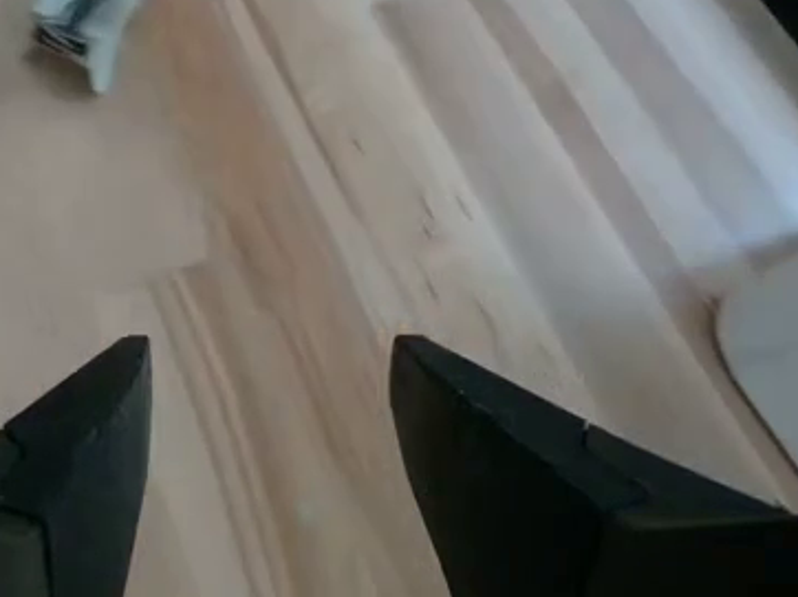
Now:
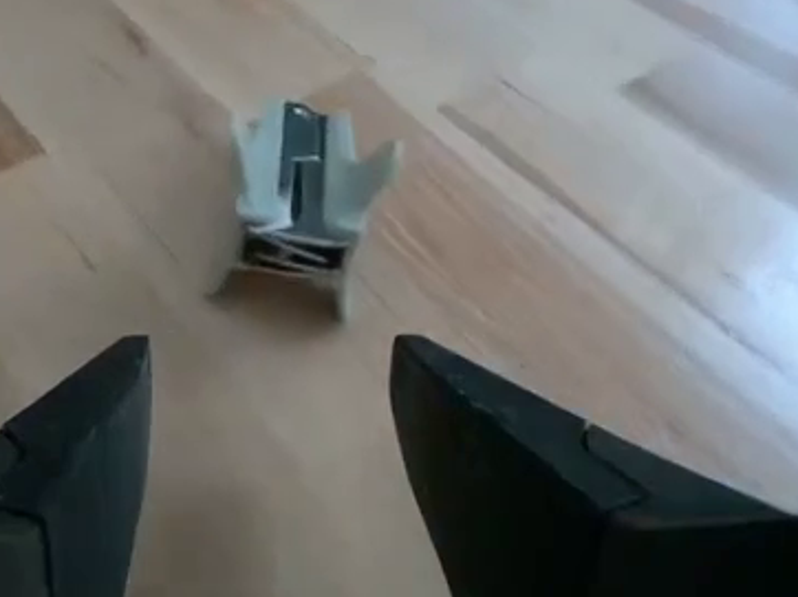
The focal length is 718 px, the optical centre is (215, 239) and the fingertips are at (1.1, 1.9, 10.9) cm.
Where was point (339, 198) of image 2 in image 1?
[97, 15]
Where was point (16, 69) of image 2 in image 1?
out of view
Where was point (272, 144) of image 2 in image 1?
out of view
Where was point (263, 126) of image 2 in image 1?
out of view
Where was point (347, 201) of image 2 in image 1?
[102, 20]
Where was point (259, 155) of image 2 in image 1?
out of view
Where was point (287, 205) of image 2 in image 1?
[71, 12]
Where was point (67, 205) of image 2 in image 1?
out of view
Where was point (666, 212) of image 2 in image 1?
[343, 90]
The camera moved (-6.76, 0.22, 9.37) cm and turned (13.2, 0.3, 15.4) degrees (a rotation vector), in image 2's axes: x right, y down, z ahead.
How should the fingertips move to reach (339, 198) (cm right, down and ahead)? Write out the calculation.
Match in image 1: (97, 15)
Lens distortion: small
Without the rotation = (97, 15) rotated by (-13.2, -0.3, -15.4) degrees = (66, 223)
Disparity in x = 66 − 339 = -273 px
Pixels from centre = 66 − 215 = -149 px
Depth = (focal length × move right − pixels from centre × move ahead) ÷ disparity = (718 × (-6.76) − (-149) × 9.37) ÷ (-273) = (-4853.68 − (-1396.13)) ÷ (-273) = -3457.55 ÷ (-273) = 12.7 cm
Right of the camera = (x − centre x) × depth ÷ focal length = (339 − 215) × 12.7 ÷ 718 = 2.2 cm
Down from the camera = (y − centre y) × depth ÷ focal length = (198 − 239) × 12.7 ÷ 718 = -0.7 cm
Offset = (right, down, depth) − fingertips = (2.2, -0.7, 12.7) − (1.1, 1.9, 10.9) = (1.1, -2.6, 1.8) cm
Between the fingers? no
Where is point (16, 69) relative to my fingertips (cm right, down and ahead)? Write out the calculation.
Match in image 1: out of view, so can't triangulate
Estimated depth ≈ 18.1 cm
Right of the camera = (x − centre x) × depth ÷ focal length = (16 − 215) × 18.1 ÷ 718 = -5.0 cm
Down from the camera = (y − centre y) × depth ÷ focal length = (69 − 239) × 18.1 ÷ 718 = -4.3 cm
Offset = (right, down, depth) − fingertips = (-5.0, -4.3, 18.1) − (1.1, 1.9, 10.9) = (-6.1, -6.2, 7.2) cm
Between the fingers? no
